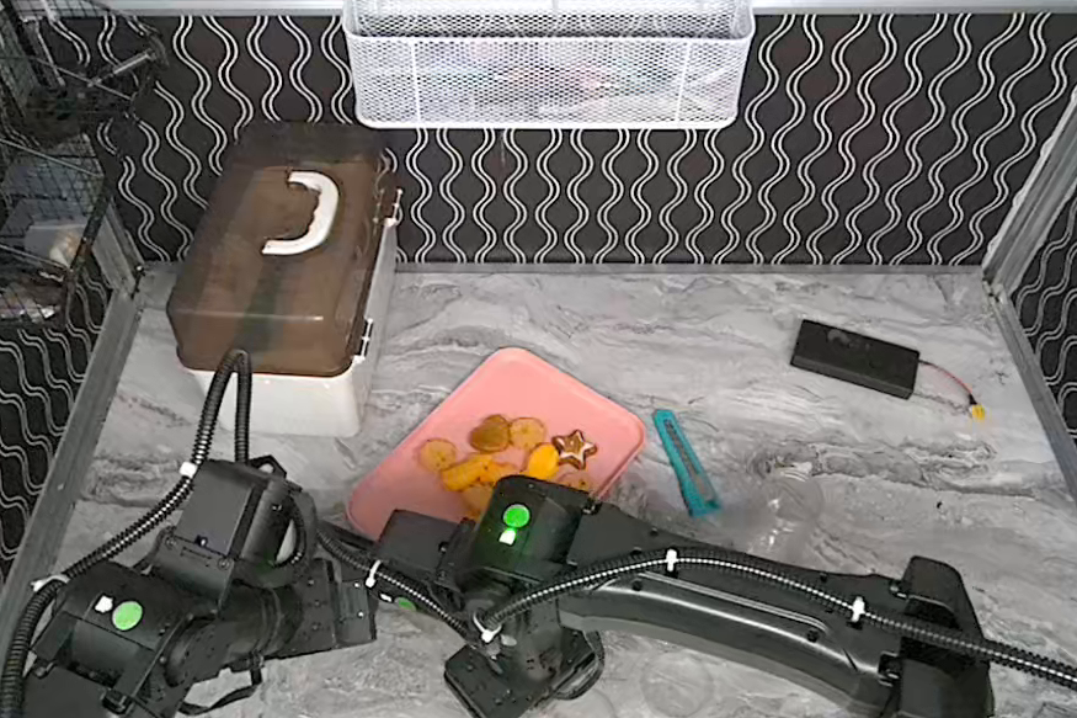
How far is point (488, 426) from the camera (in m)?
1.05
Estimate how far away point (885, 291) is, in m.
1.20
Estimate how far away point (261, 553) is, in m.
0.57
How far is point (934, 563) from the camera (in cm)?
49.1
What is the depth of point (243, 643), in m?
0.58
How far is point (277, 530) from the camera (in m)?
0.58
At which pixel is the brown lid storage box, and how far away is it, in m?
(288, 254), 0.963 m
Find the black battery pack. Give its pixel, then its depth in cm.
(830, 351), 112.0 cm
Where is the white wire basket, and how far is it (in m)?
(510, 38), 0.608 m
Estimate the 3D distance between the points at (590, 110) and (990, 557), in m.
0.62
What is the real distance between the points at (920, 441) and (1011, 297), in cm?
33.8
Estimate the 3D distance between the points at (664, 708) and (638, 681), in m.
0.04
